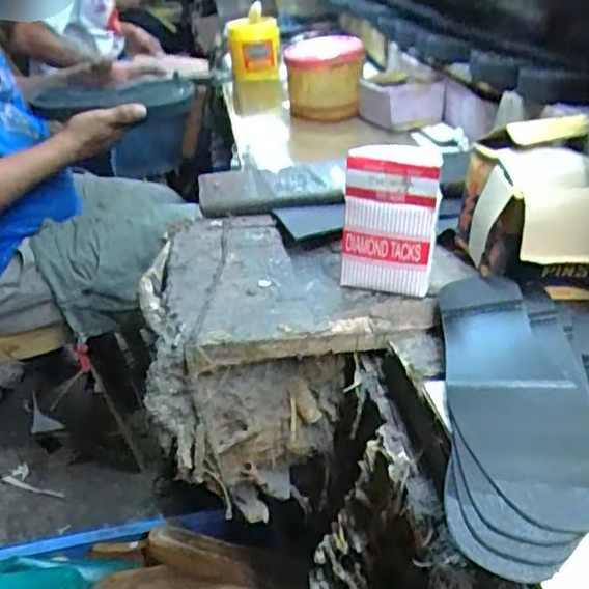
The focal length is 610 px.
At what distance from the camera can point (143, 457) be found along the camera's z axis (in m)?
1.229

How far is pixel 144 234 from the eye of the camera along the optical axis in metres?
0.968

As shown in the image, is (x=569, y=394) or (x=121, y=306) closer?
(x=569, y=394)

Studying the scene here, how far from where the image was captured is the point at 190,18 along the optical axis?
2323 millimetres

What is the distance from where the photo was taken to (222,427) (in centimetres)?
48.7

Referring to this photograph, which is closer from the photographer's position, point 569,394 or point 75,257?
point 569,394

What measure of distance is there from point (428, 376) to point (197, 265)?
0.816 ft

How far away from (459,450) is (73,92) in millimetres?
854

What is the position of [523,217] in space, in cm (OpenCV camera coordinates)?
(17.2, -5.8, 45.8)

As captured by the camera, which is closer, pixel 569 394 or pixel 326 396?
pixel 569 394

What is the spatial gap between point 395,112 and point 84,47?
1.080m

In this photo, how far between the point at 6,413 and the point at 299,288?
109.6 cm

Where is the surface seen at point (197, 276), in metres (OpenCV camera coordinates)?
(-0.087, -0.016, 0.546)

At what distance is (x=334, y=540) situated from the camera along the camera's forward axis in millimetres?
476

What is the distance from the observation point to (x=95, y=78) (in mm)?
948

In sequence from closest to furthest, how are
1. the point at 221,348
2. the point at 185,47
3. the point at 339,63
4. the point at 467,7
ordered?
the point at 221,348 < the point at 339,63 < the point at 467,7 < the point at 185,47

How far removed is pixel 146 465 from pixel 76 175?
23.33 inches

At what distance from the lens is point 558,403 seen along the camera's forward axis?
366mm

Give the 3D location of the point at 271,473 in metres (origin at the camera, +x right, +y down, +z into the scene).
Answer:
(-0.021, 0.159, 0.543)

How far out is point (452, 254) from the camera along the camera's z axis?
580 mm

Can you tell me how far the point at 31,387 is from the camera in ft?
4.896

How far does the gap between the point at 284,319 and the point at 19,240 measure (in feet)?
1.970

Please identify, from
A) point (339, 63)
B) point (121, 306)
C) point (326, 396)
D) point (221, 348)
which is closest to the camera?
point (221, 348)
